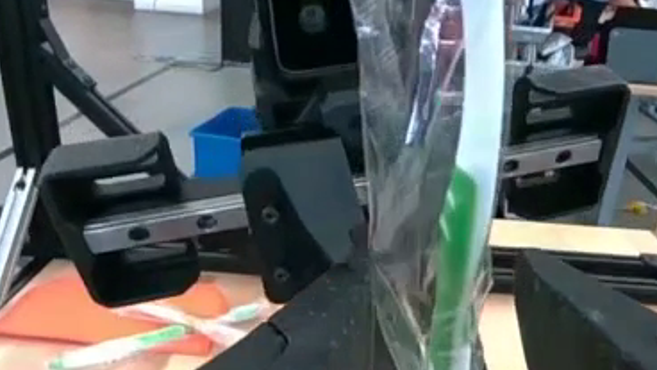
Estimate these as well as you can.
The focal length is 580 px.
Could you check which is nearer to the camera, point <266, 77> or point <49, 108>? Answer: point <266, 77>
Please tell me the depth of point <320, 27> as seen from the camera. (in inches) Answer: 6.8
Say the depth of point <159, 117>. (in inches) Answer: 135.4
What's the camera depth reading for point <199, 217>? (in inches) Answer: 7.1
